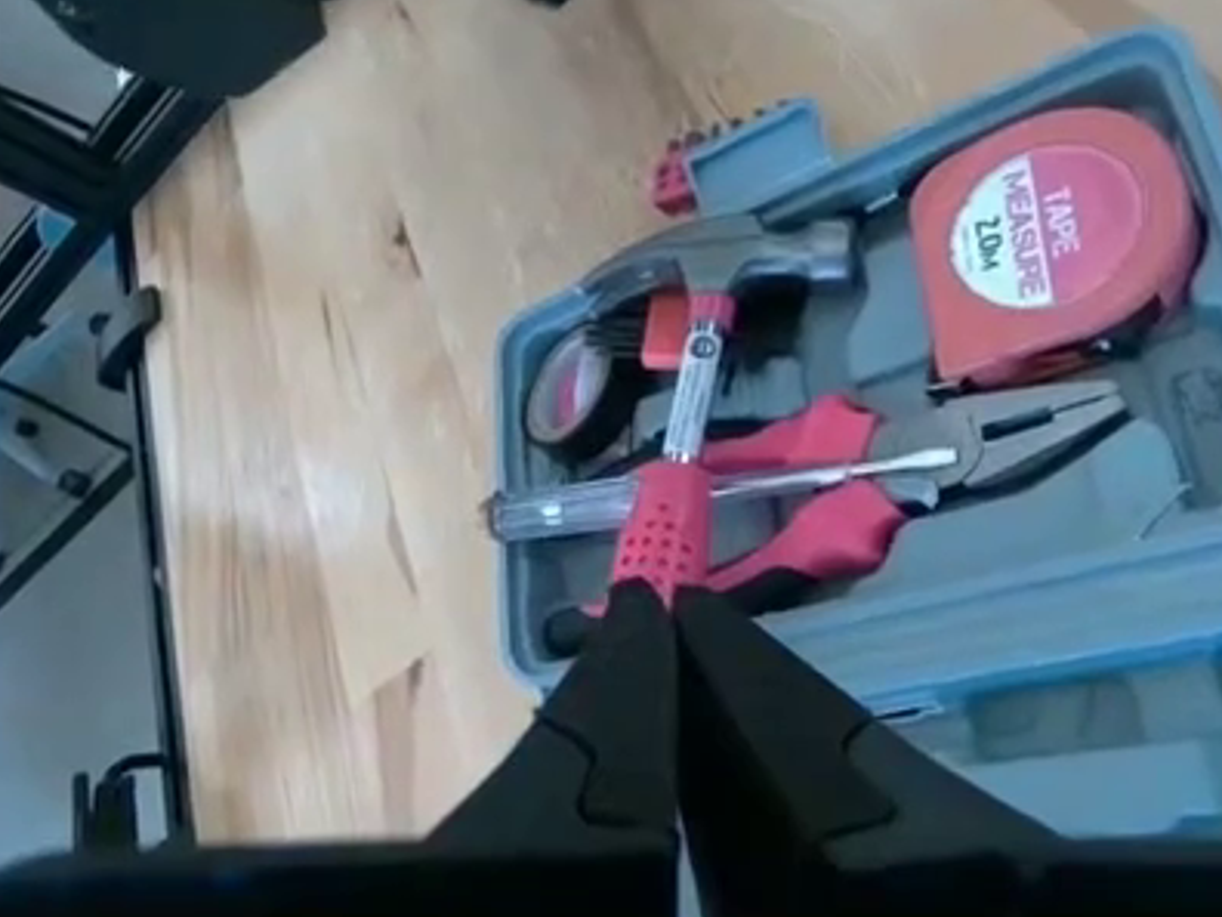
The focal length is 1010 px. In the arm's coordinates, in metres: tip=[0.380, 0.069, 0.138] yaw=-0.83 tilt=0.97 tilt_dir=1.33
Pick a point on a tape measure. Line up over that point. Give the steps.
Tape measure: at (1047, 217)
Going straight down, the gripper lands at: (1042, 769)
Error right in the image: about 0.024 m
Error up in the image: about 0.117 m
Image right, in the arm's axes = (cos(yaw), sin(yaw)) = (cos(-0.83), sin(-0.83)) = (0.675, -0.738)
Image up, in the arm's axes = (-sin(yaw), cos(yaw)) = (0.738, 0.675)
Move = error right * image right + error up * image up = 0.024 * (0.675, -0.738) + 0.117 * (0.738, 0.675) = (0.103, 0.061) m
New position = tip + move = (0.380, 0.069) + (0.103, 0.061) = (0.483, 0.130) m
Distance to move = sqrt(0.103^2 + 0.061^2) = 0.120 m
Lined up to begin with (within 0.02 m)? 0.120 >= 0.02, so no
